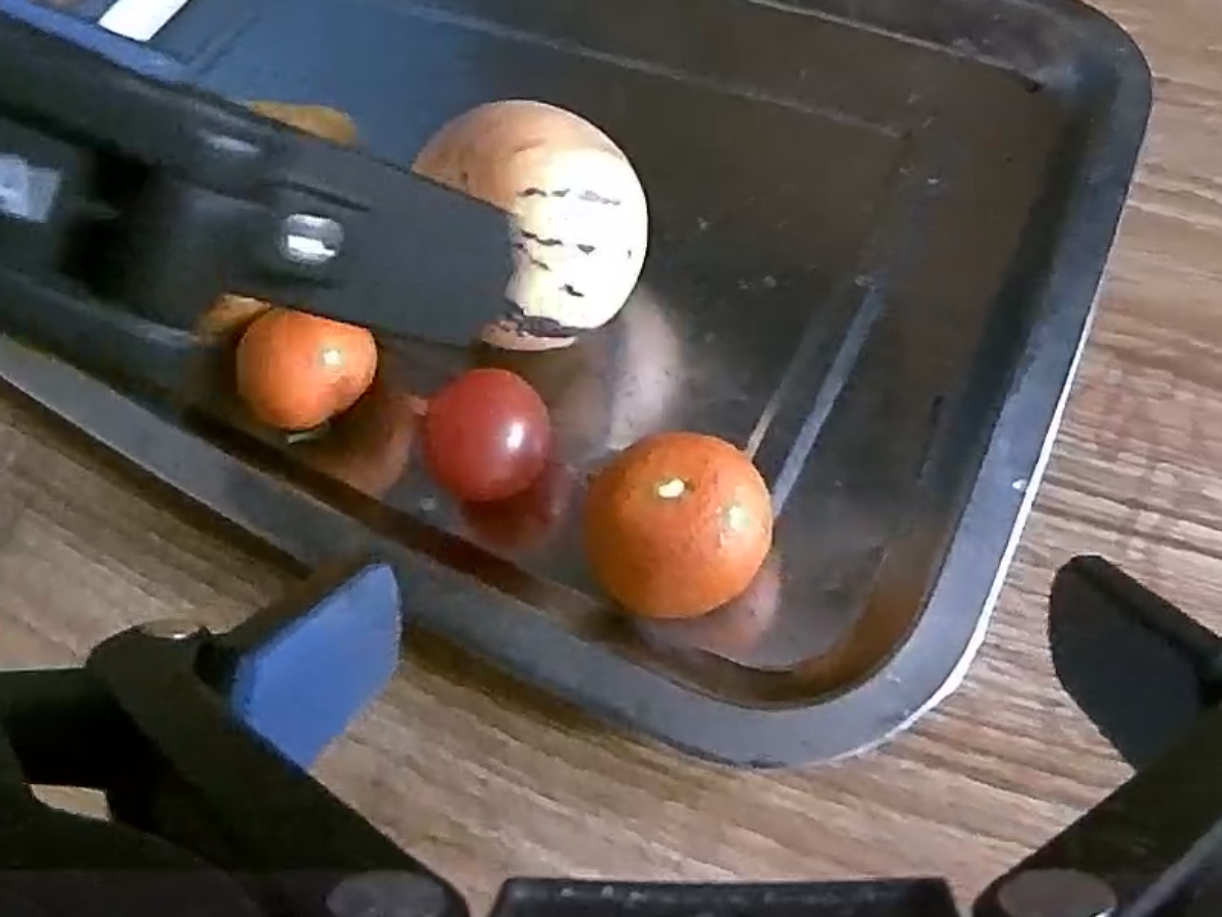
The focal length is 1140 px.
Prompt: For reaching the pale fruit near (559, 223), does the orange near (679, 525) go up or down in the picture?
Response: up

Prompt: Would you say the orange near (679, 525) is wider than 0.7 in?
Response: yes

